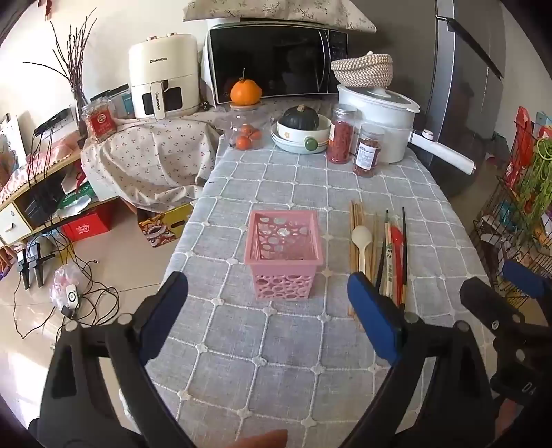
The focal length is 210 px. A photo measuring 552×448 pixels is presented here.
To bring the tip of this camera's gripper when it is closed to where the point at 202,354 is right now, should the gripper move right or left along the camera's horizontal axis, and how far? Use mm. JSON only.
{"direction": "left", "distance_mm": 78}

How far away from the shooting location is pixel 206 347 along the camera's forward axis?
0.711ft

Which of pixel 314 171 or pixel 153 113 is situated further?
pixel 153 113

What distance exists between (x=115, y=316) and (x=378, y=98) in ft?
3.320

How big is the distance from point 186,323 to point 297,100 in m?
0.692

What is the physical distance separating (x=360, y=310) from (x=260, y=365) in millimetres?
178

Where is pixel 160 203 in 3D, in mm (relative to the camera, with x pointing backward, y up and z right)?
(-665, 46, -363)

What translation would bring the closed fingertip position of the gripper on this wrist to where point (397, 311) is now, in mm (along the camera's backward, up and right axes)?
(61, -5, 55)

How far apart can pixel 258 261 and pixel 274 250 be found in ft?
0.305

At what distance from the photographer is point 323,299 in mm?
262

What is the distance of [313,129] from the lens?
1.663ft

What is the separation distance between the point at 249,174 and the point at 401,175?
15.19 inches

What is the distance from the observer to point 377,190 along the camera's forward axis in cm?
42.4

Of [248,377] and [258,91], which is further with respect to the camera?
[258,91]

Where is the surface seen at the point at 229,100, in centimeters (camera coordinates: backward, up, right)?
(-55.2, 34.4, -10.8)

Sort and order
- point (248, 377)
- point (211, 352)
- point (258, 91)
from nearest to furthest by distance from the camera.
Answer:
point (248, 377) → point (211, 352) → point (258, 91)

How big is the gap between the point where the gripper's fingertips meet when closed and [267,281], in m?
0.105

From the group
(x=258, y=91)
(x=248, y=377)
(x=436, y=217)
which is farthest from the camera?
(x=258, y=91)

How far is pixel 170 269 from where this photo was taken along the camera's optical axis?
0.307 metres

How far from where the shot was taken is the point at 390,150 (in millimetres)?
456

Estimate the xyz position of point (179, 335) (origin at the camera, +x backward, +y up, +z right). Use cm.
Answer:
(-22.6, -15.3, -11.2)

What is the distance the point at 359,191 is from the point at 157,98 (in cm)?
57.9

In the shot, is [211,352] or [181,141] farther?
[181,141]

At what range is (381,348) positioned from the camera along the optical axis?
0.063 meters

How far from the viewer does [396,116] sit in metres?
0.389

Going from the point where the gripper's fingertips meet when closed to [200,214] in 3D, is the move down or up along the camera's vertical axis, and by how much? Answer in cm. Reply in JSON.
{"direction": "up", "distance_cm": 3.9}

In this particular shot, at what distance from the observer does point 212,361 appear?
0.671 ft
